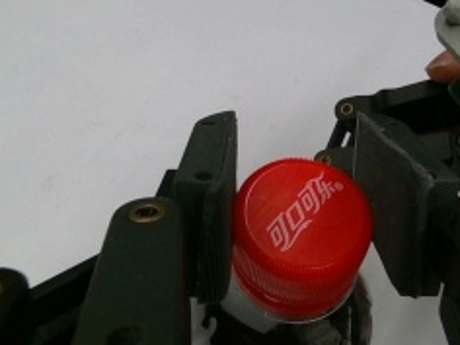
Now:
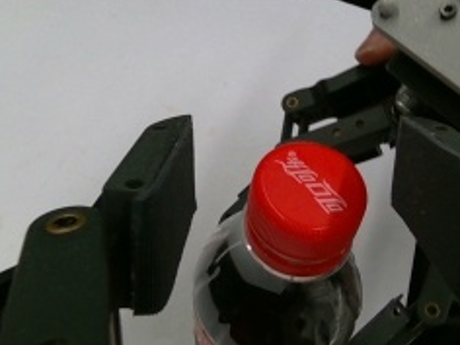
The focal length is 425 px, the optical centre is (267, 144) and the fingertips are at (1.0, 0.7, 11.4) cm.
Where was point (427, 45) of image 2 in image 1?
out of view
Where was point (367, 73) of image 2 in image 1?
[438, 90]
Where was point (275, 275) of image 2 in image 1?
[262, 314]
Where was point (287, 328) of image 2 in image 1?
out of view
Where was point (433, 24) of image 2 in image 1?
out of view
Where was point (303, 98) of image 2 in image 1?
[359, 106]
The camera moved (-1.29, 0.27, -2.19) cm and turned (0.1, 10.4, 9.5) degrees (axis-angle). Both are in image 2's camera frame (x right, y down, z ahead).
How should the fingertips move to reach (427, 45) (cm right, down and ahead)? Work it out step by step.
Match in image 1: out of view, so can't triangulate
Estimated depth ≈ 11.9 cm
Right of the camera = (x - centre x) * depth / focal length = (427 - 267) * 11.9 / 425 = 4.5 cm
Down from the camera = (y - centre y) * depth / focal length = (45 - 144) * 11.9 / 425 = -2.8 cm
From the fingertips = (right, down, depth) - fingertips = (4.5, -2.8, 11.9) - (1.0, 0.7, 11.4) = (3.5, -3.5, 0.5) cm
Would closing now pinch that exact spot? no
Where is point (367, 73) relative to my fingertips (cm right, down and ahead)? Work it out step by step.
Match in image 1: (438, 90)
Lens distortion: small
With the camera's turn undone = (438, 90) rotated by (-0.1, -10.4, -9.5) degrees = (344, 74)
Parallax in x = 344 - 367 = -23 px
Pixels from centre = 344 - 267 = 77 px
Depth = (focal length * move right - pixels from centre * move ahead) / parallax = (425 * (-1.29) - 77 * (-2.19)) / (-23) = (-548.25 - (-168.63)) / (-23) = -379.62 / (-23) = 16.5 cm
Right of the camera = (x - centre x) * depth / focal length = (367 - 267) * 16.5 / 425 = 3.9 cm
Down from the camera = (y - centre y) * depth / focal length = (73 - 144) * 16.5 / 425 = -2.8 cm
From the fingertips = (right, down, depth) - fingertips = (3.9, -2.8, 16.5) - (1.0, 0.7, 11.4) = (2.9, -3.5, 5.1) cm
Would closing now pinch that exact spot? no
